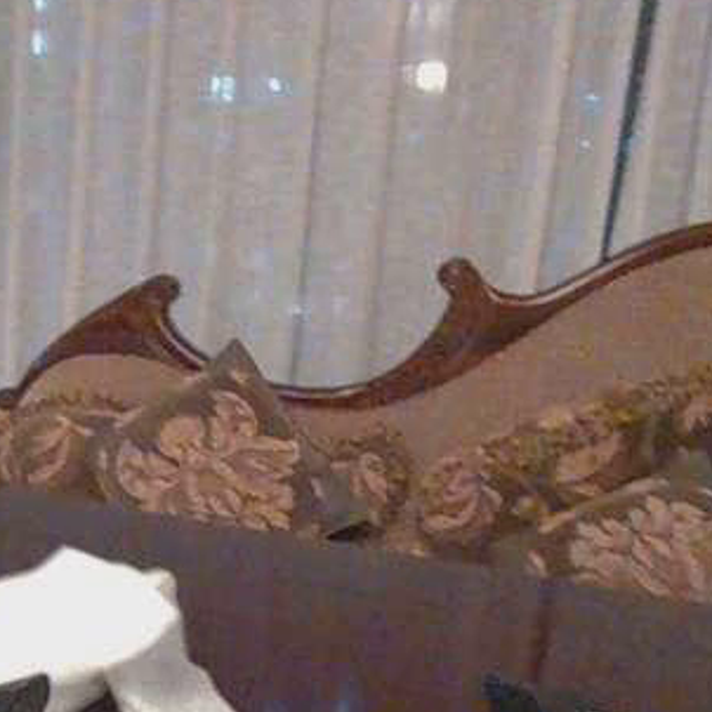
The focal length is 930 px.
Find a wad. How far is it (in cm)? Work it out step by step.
Location: (86, 642)
Edge pixels: (78, 710), (88, 555)
Apparent size = sqrt((88 - 78)^2 + (710 - 555)^2) = 155 px
True size: about 5.1 cm
Depth = focal length * true size / apparent size = 930 * 5.1 / 155 = 30.6 cm
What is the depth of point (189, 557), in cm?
46.1
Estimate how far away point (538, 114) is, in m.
2.136
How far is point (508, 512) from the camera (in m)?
1.416
